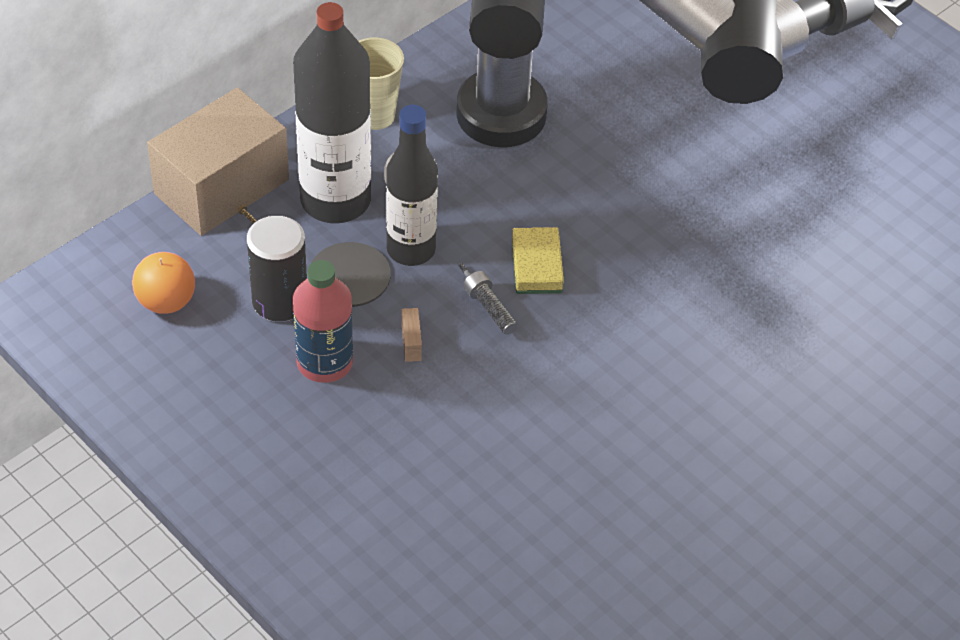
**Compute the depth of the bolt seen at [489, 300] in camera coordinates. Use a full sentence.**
The range from the camera to the bolt seen at [489, 300] is 8.0 ft.

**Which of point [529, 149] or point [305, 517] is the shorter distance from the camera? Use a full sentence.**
Of point [529, 149] and point [305, 517], the lower depth value goes to point [305, 517].

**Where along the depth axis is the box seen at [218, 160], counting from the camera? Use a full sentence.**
By my estimate, the box seen at [218, 160] is 8.1 ft from the camera.

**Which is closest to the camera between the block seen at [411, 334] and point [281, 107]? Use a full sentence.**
Of the block seen at [411, 334] and point [281, 107], the one in front from the camera's view is the block seen at [411, 334].

